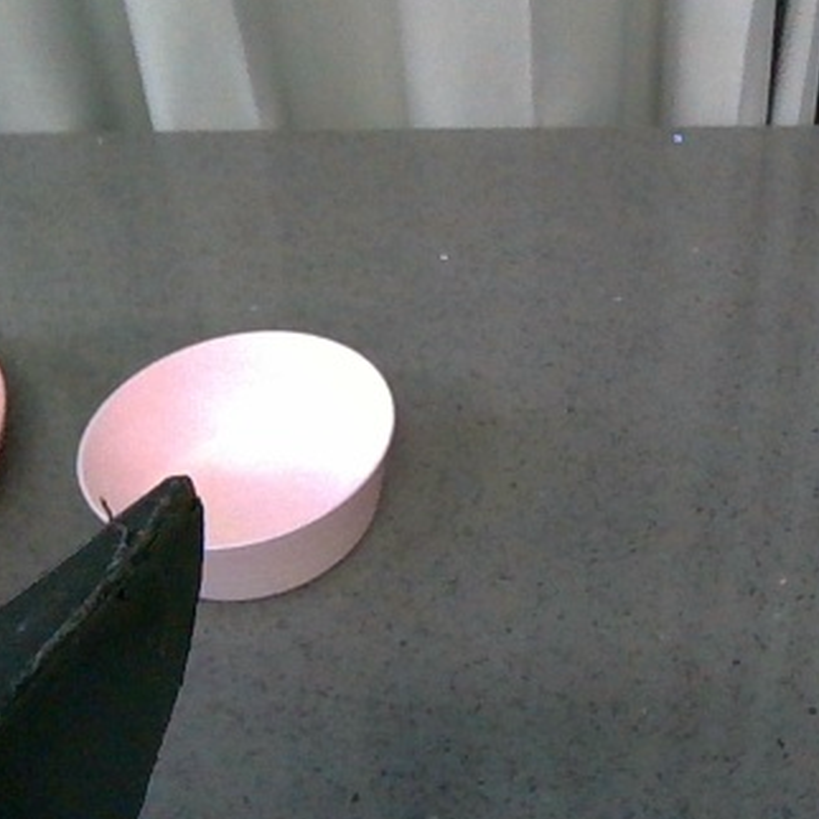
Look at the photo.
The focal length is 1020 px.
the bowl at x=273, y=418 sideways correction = Left 12.4 cm.
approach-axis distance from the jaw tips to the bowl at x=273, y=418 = 27.5 cm.
